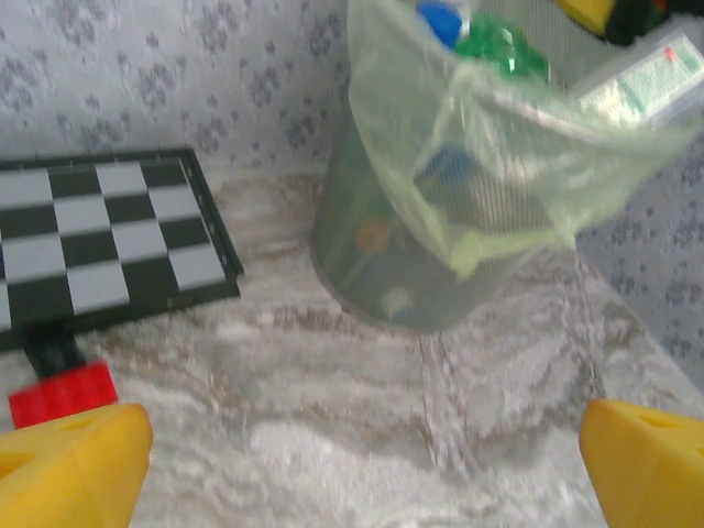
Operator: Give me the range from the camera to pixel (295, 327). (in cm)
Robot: 43.0 cm
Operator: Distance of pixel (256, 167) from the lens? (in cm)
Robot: 56.0 cm
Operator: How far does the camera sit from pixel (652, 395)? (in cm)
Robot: 52.0 cm
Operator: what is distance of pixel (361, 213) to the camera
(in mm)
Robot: 371 mm
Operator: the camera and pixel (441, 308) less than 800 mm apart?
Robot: yes
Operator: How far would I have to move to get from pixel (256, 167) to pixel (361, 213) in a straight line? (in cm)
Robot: 24.6 cm
